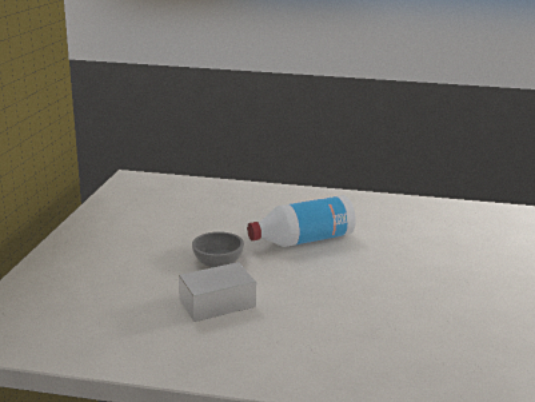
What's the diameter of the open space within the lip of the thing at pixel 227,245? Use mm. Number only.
72

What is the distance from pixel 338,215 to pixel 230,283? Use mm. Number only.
265

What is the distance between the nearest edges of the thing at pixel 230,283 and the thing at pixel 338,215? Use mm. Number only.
100

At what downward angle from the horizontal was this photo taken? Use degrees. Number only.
24

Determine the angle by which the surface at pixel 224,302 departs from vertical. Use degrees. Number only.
0

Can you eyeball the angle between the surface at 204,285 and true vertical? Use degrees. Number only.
89

